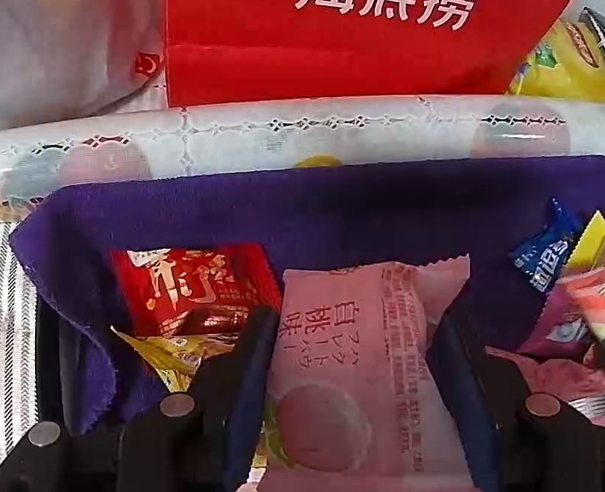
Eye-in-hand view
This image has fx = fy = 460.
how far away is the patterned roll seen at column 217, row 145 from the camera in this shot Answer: approximately 19.6 centimeters
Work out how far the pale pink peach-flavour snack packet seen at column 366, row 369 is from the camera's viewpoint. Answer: approximately 10.4 centimeters
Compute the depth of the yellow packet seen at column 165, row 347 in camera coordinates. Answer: approximately 13.7 centimeters
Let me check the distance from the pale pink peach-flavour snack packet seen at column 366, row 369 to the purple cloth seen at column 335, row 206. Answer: approximately 12.4 centimeters
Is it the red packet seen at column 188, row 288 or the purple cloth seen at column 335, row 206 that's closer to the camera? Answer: the red packet
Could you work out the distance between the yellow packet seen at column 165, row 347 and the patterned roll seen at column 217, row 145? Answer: approximately 9.5 centimeters
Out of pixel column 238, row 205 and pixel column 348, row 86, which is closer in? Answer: pixel column 238, row 205
